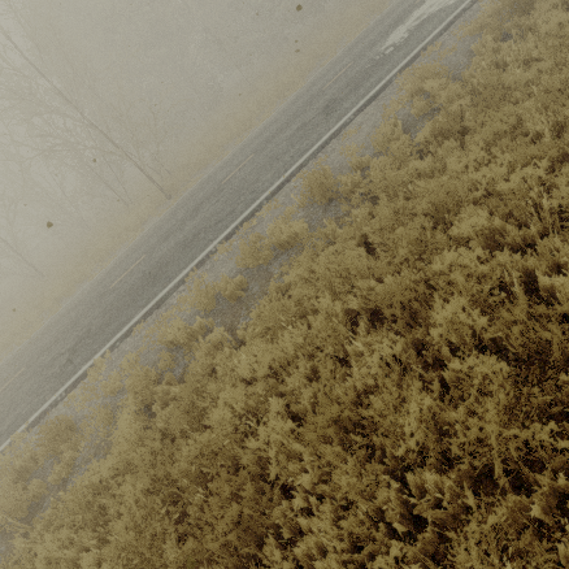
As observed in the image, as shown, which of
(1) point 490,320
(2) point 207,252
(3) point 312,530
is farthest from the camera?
(2) point 207,252

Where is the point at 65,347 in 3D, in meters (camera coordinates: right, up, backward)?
(-6.21, -1.72, -11.76)

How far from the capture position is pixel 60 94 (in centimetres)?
1591

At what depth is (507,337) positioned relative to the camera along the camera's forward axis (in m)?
4.16

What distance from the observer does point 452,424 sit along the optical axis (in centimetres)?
383

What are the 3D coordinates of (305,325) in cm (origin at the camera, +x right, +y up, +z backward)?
(28, -52, -582)

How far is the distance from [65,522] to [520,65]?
10.5 meters

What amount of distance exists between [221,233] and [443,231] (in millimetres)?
6240

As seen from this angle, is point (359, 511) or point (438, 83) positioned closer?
point (359, 511)

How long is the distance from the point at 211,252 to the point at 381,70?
734 centimetres

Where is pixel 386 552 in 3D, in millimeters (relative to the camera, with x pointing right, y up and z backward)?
(814, -2142, -3729)

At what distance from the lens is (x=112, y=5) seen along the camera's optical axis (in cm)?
2282

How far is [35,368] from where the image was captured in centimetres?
1213

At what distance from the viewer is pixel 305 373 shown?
17.8 ft

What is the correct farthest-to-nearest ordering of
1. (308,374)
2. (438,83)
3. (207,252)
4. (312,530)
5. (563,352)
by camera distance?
(207,252)
(438,83)
(308,374)
(312,530)
(563,352)

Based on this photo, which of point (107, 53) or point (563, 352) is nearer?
point (563, 352)

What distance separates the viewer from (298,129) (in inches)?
496

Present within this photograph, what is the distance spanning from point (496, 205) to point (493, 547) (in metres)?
3.66

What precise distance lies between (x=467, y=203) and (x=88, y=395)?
27.1ft

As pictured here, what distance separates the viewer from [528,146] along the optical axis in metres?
5.70

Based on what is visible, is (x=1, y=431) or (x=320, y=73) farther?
(x=320, y=73)

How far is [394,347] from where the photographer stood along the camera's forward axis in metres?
4.68
